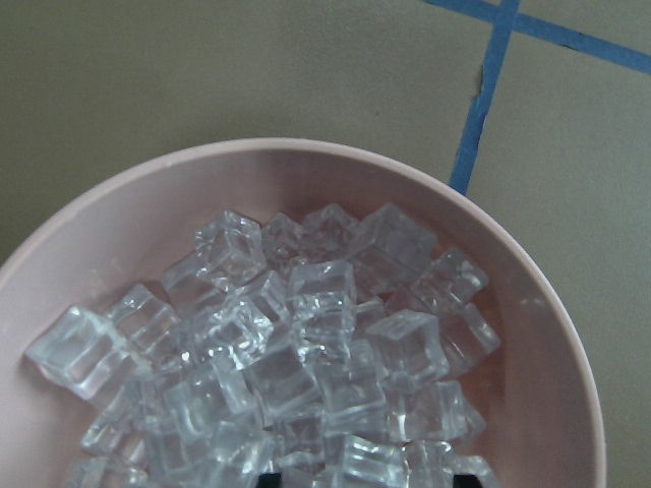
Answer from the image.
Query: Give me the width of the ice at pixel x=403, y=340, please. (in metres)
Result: The width across the ice at pixel x=403, y=340 works out to 0.024 metres.
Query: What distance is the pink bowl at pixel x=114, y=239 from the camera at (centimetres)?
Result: From the lens, the pink bowl at pixel x=114, y=239 is about 16.1 centimetres away.
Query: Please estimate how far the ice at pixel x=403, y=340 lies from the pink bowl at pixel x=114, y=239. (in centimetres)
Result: In the real scene, the ice at pixel x=403, y=340 and the pink bowl at pixel x=114, y=239 are separated by 11.1 centimetres, point to point.
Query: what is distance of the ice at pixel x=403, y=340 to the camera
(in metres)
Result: The camera is separated from the ice at pixel x=403, y=340 by 0.180 metres.
